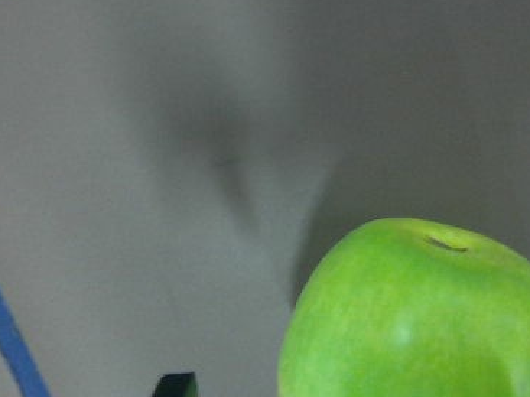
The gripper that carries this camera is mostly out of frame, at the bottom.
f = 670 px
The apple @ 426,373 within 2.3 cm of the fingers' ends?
yes
